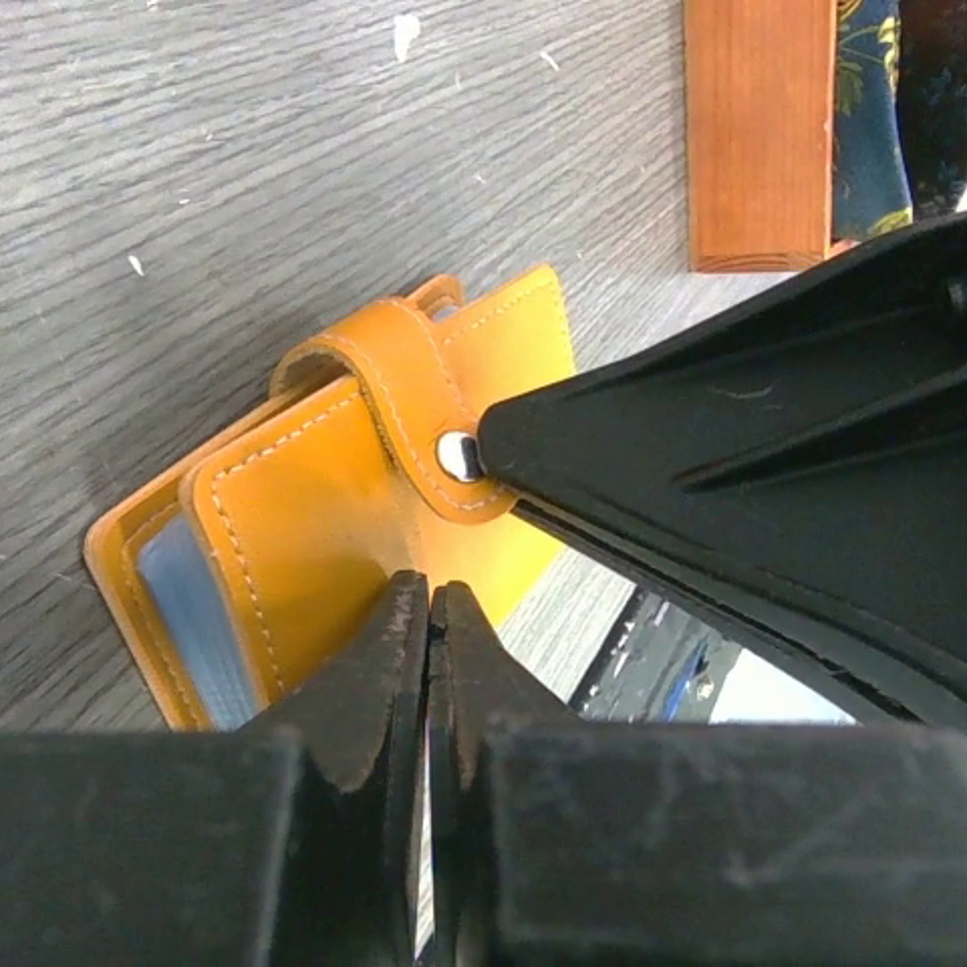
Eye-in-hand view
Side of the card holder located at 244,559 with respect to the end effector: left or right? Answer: left
